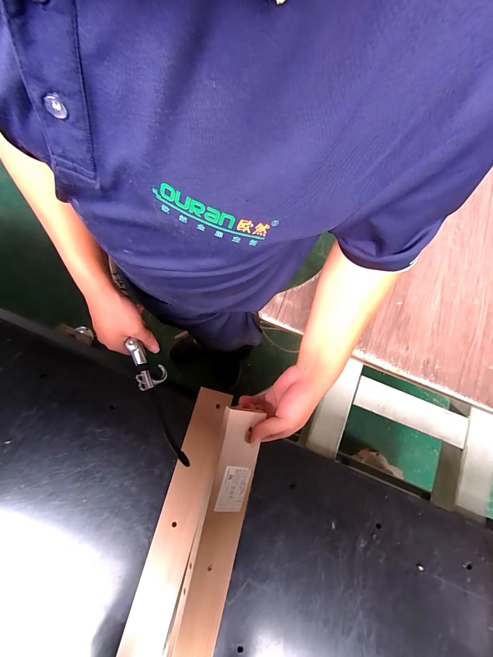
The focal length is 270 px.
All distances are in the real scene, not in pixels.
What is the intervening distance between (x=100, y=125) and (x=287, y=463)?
19.24 inches

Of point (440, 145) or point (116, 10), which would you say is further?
point (440, 145)

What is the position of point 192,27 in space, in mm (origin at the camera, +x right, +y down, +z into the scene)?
(-23, -128, 113)

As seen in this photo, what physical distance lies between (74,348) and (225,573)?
0.43 m

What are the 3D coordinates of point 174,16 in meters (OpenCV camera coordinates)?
(-0.030, -0.131, 0.111)

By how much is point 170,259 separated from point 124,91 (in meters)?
0.14

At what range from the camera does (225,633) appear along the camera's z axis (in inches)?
15.14

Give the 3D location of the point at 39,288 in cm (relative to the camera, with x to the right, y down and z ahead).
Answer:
(-100.1, -19.4, 128.5)

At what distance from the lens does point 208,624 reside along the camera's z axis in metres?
0.35

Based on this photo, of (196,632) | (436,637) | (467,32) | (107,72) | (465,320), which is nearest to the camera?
(467,32)

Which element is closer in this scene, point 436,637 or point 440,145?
point 440,145

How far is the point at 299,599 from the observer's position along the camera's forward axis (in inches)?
15.74

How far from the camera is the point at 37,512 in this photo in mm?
410

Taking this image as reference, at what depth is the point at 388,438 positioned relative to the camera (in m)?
1.16

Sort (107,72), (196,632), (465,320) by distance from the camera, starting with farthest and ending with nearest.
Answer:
(465,320) > (196,632) > (107,72)

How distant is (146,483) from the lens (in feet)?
1.42

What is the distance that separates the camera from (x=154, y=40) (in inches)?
4.70

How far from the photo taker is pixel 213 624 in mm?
352

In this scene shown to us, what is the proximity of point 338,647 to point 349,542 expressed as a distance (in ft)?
0.43

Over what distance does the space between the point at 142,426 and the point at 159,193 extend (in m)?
0.40

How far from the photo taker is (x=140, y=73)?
13.1 cm

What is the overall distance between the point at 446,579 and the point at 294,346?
789 millimetres

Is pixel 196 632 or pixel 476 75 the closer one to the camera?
pixel 476 75
